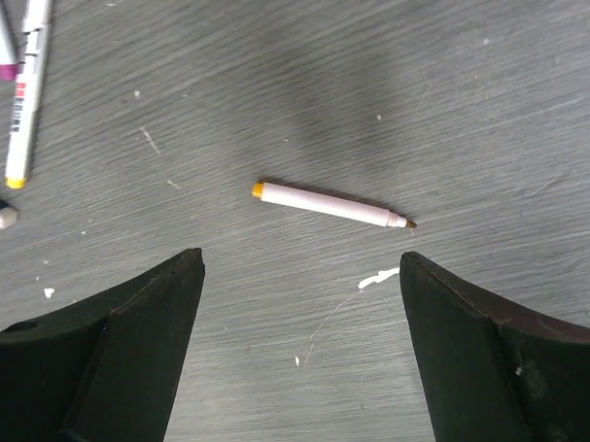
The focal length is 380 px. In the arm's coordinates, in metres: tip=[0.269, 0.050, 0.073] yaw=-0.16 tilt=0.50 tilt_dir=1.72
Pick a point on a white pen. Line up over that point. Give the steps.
White pen: at (26, 101)
Spot straight below the gripper: (319, 205)
Offset right in the picture: about -0.156 m
Offset up in the picture: about 0.052 m
Picture right, in the arm's axes = (cos(yaw), sin(yaw)) = (cos(-0.16), sin(-0.16)) = (0.987, -0.159)
Picture up, in the arm's axes = (-sin(yaw), cos(yaw)) = (0.159, 0.987)
Move = offset right * picture right + offset up * picture up = -0.156 * (0.987, -0.159) + 0.052 * (0.159, 0.987) = (-0.146, 0.076) m
New position = tip + move = (0.269, 0.050) + (-0.146, 0.076) = (0.123, 0.126) m
Distance to move = sqrt((-0.146)^2 + 0.076^2) = 0.165 m
Lined up before moving (within 0.02 m)? 0.165 >= 0.02, so no
